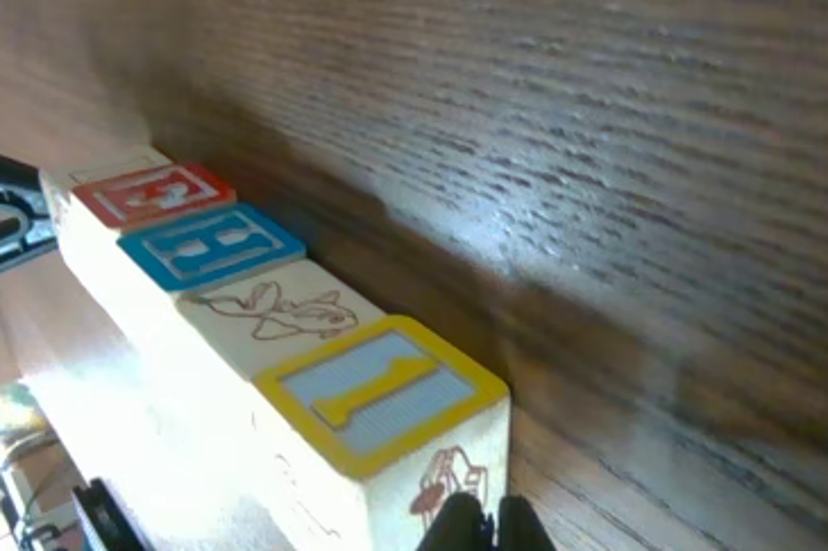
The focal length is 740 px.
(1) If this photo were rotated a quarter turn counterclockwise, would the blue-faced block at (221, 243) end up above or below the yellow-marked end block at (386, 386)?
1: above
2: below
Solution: 2
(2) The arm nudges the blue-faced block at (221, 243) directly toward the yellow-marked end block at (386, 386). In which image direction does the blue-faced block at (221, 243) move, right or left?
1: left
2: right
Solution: 2
